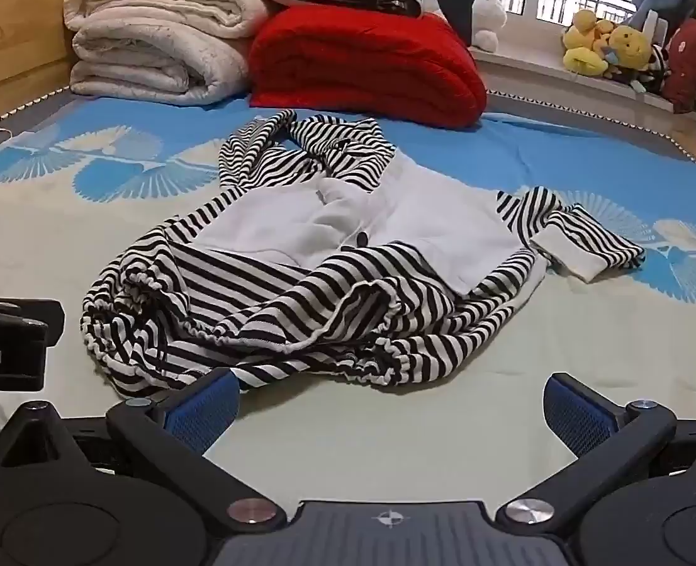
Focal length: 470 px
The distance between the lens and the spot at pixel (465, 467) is 34.8 centimetres.
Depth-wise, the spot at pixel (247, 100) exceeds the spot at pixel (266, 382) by 79.3 centimetres.
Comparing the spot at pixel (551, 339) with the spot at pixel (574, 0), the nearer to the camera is the spot at pixel (551, 339).
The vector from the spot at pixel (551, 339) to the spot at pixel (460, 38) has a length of 101.9 centimetres.
